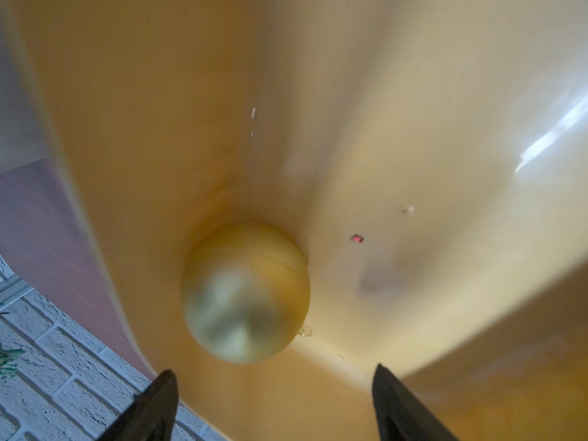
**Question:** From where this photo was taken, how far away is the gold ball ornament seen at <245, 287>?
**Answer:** I'd estimate 10.3 centimetres.

